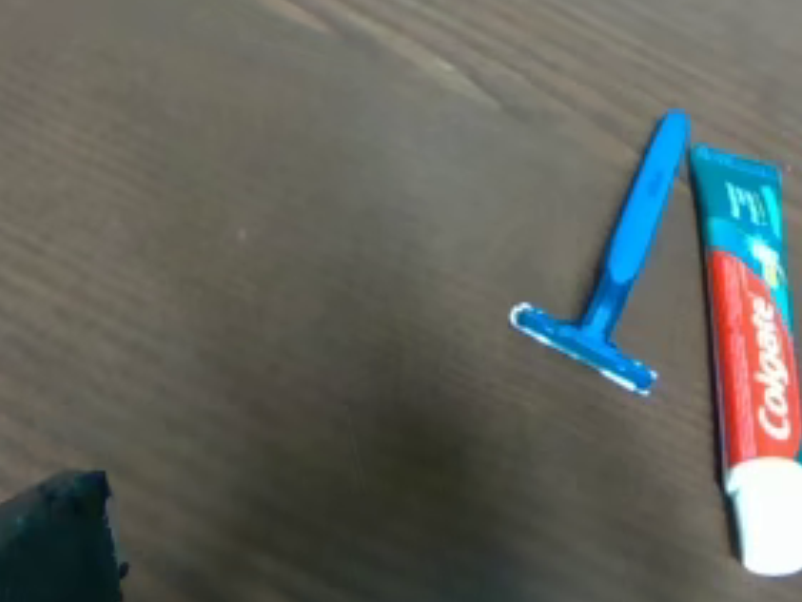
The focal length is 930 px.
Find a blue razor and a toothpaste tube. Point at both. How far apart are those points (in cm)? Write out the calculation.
Blue razor: at (577, 340), depth ≈ 26.1 cm
Toothpaste tube: at (737, 184), depth ≈ 31.9 cm
Gap across the image ≈ 7.3 cm
Depth gap = 31.9 − 26.1 = 5.8 cm
Straight-line distance = √(gap across the image² + depth gap²) = √(7.3² + 5.8²) = 9.3 cm
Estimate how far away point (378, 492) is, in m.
0.221
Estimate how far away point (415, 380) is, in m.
0.243
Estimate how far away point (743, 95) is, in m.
0.366
